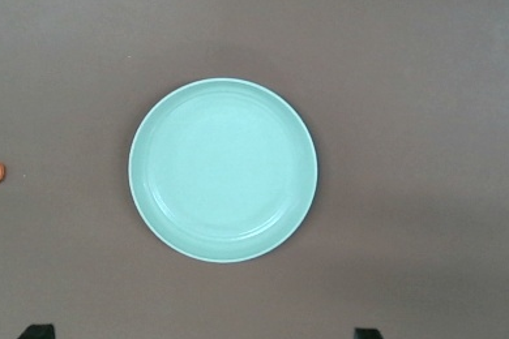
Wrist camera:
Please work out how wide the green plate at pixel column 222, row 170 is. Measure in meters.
0.202 m
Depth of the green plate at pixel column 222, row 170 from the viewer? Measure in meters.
0.552 m
